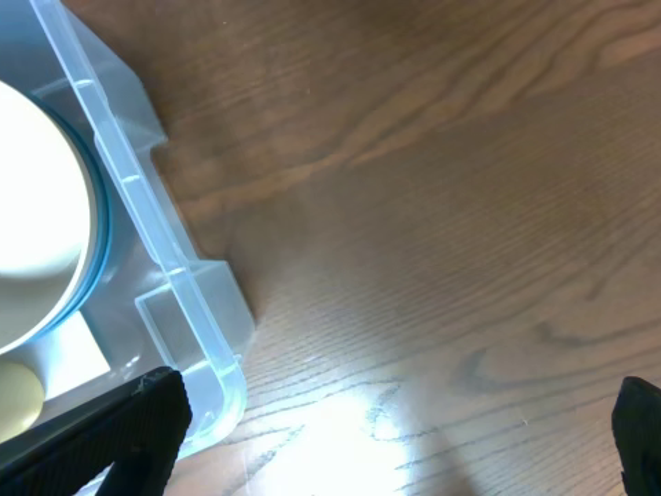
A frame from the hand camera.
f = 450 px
[request] how much further does the gripper need to advance to be level with the container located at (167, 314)
Give it in cm. Roughly is fine. Just the number.
[reply] 22
[request] How far left or right should I steer the arm to line up with the container in cm? Roughly is fine. Just the number. Positive means left.
[reply] +18
